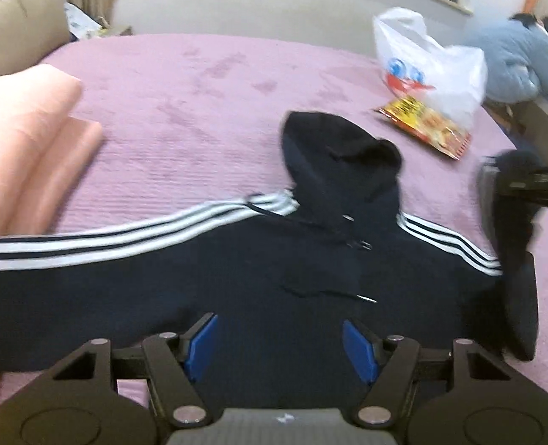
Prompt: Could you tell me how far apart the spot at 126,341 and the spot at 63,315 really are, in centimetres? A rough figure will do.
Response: 10 cm

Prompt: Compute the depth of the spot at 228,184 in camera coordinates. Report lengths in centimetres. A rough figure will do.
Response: 55 cm

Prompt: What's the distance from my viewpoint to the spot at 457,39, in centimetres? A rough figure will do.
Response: 160 cm

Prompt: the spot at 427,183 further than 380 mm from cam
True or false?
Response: true

